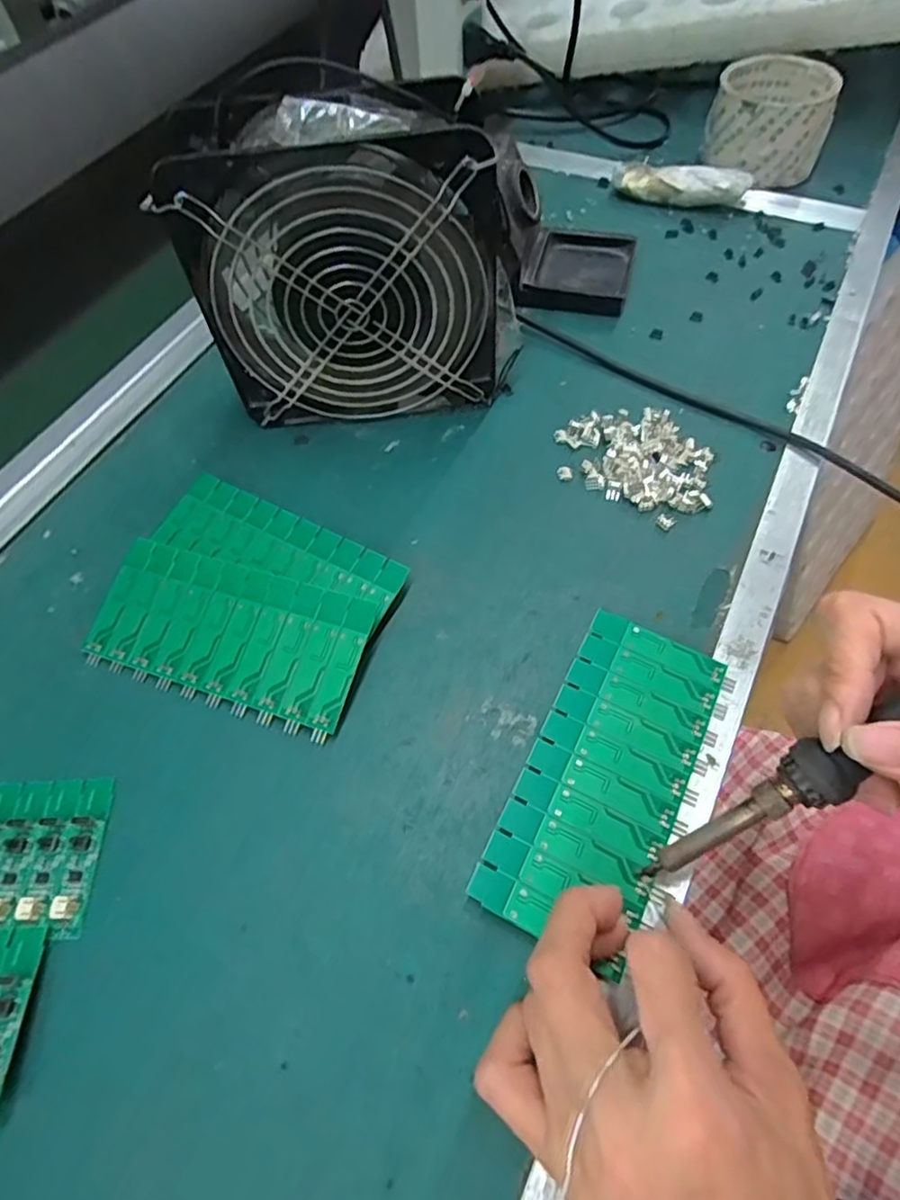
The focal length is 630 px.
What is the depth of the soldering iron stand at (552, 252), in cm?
41.5
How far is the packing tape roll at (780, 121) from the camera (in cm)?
47.9
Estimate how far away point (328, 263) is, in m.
0.303
